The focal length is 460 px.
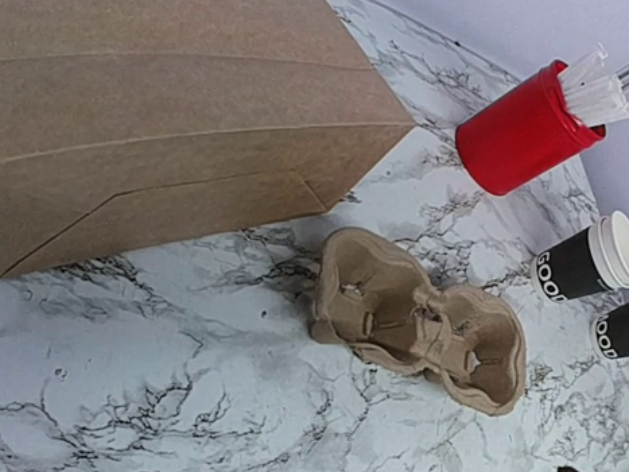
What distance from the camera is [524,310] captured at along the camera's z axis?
47.4 cm

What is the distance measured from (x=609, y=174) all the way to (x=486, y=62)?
34.9 cm

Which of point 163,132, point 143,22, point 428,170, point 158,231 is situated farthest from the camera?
point 428,170

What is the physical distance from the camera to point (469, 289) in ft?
1.204

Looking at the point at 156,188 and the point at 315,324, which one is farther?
the point at 315,324

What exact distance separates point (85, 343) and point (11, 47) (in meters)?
0.170

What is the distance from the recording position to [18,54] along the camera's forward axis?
0.164 m

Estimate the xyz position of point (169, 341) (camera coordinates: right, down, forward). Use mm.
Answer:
(-93, 66, 274)

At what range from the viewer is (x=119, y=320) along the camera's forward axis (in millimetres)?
263

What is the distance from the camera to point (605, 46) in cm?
66.2

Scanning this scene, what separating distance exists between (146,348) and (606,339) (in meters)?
0.574

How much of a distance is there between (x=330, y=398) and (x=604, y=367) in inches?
18.11

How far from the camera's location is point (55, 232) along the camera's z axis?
21.6 centimetres

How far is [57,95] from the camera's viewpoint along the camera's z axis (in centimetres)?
16.8

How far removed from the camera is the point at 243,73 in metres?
0.231

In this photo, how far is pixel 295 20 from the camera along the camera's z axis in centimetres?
28.2

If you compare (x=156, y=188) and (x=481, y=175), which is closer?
(x=156, y=188)

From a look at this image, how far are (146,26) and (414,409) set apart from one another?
0.332 metres

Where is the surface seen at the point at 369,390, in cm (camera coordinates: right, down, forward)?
(4.2, 11.8, 33.4)

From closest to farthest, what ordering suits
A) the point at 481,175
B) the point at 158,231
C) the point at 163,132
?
the point at 163,132, the point at 158,231, the point at 481,175

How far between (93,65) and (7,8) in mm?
59

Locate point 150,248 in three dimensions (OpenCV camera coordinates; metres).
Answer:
(-0.110, 0.008, 0.291)

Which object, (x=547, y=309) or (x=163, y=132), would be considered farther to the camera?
(x=547, y=309)
